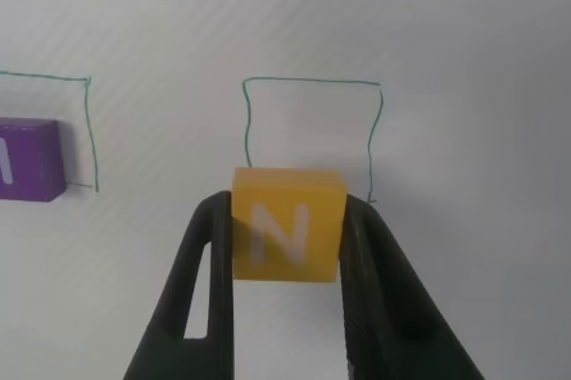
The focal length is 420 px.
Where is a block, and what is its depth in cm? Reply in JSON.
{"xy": [286, 200], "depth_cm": 11.5}
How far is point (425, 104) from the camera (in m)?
0.150
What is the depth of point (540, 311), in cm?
17.9
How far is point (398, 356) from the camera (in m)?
0.076
